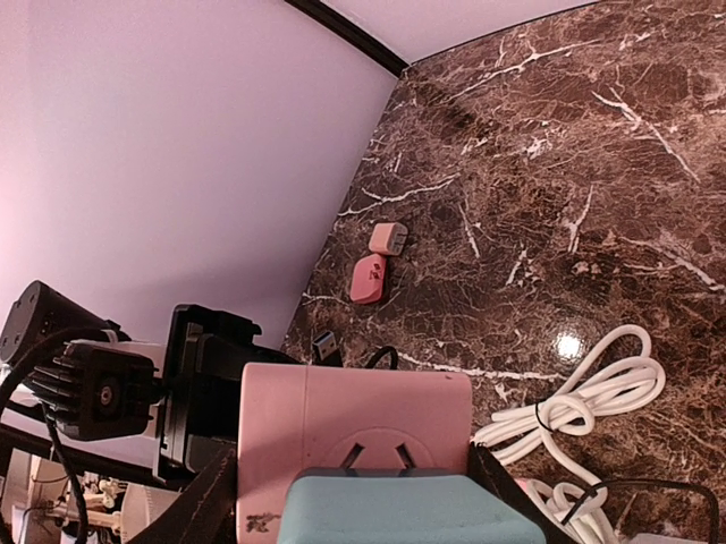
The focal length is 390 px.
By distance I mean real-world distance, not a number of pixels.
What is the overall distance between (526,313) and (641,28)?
356 millimetres

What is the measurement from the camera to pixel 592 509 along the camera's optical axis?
0.574 ft

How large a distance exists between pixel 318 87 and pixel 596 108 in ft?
1.774

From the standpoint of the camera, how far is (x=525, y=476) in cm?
26.7

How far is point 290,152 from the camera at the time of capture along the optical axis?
2.327 ft

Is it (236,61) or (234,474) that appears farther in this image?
(236,61)

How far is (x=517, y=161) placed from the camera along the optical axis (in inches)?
15.83

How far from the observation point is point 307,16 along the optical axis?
677 millimetres

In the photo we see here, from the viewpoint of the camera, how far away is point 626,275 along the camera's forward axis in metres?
0.260

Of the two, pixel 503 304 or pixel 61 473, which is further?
pixel 61 473

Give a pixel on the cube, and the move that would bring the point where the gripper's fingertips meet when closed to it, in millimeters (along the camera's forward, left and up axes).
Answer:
(340,414), offset (-6, 3, 19)

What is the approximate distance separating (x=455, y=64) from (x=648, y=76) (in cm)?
36.3

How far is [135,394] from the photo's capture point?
138 millimetres

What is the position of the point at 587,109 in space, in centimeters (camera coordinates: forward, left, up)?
(33.8, -25.0, 17.5)

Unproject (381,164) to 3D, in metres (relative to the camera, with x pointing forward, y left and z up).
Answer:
(0.653, -0.050, 0.187)

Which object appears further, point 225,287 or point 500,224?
point 225,287

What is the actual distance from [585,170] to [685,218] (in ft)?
0.383

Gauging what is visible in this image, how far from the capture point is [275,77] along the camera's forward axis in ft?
2.192

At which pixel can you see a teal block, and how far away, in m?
(408, 512), 0.058 m
